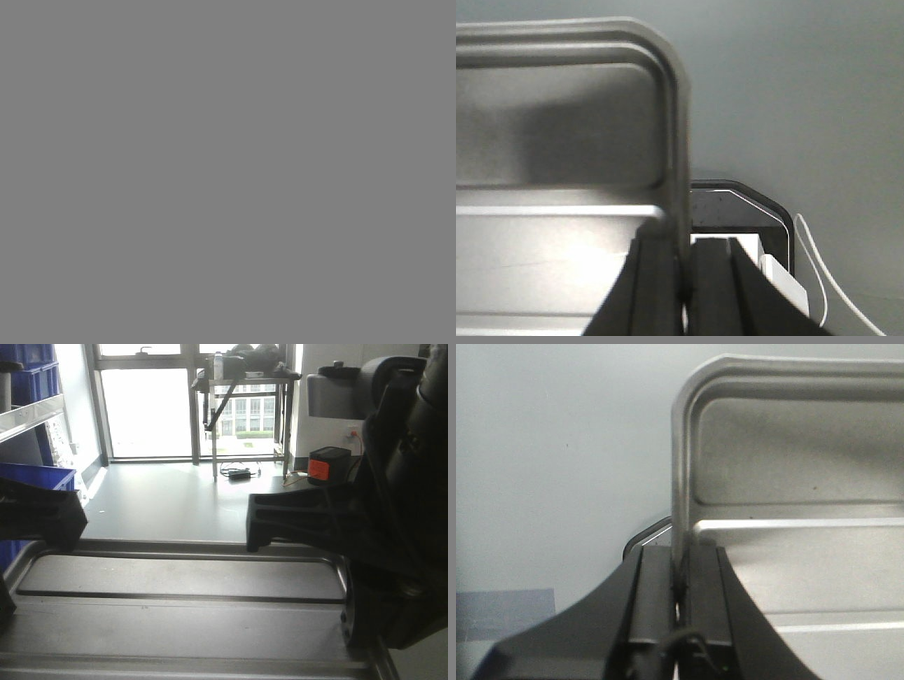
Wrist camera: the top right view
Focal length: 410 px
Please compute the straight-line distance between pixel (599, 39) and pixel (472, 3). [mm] roughly 1070mm
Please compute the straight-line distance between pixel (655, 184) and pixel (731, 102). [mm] roughly 823mm
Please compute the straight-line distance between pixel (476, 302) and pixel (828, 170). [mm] roughly 934mm
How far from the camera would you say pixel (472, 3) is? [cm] Roughly 99.9cm from the viewpoint.
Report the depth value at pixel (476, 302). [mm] That's 145mm.
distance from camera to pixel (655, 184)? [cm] 13.5cm, roughly.
